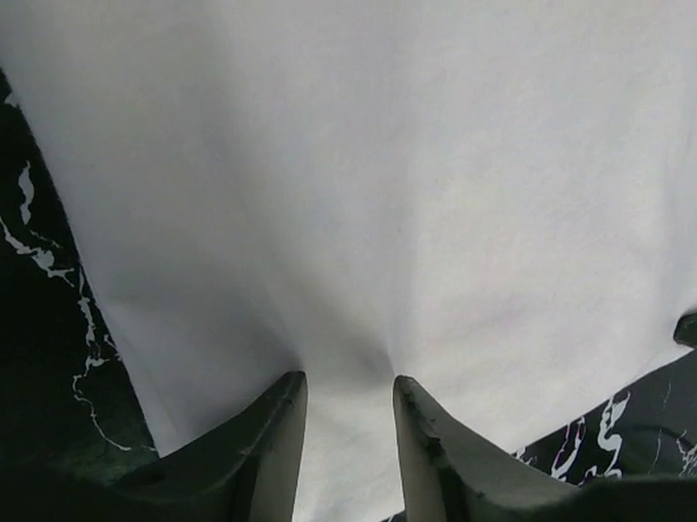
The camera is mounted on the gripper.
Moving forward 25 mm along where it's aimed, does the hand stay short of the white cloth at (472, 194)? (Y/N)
Y.
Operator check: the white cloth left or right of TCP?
Confirmed: right.
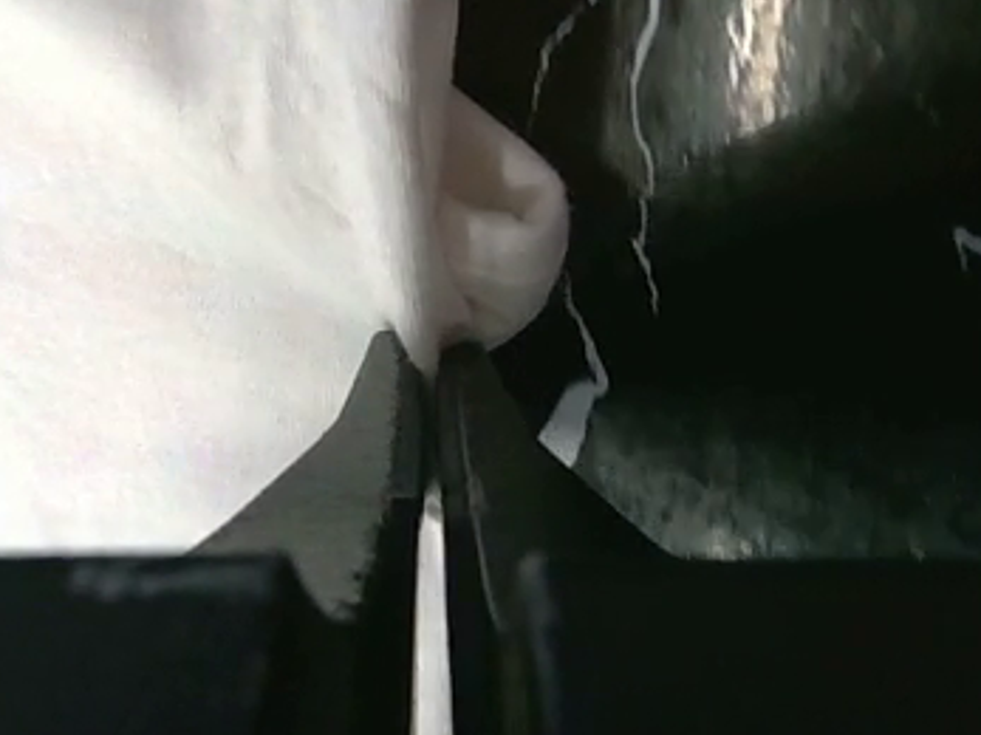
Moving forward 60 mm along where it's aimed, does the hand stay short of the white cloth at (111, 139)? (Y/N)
N.
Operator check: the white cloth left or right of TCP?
Confirmed: left.
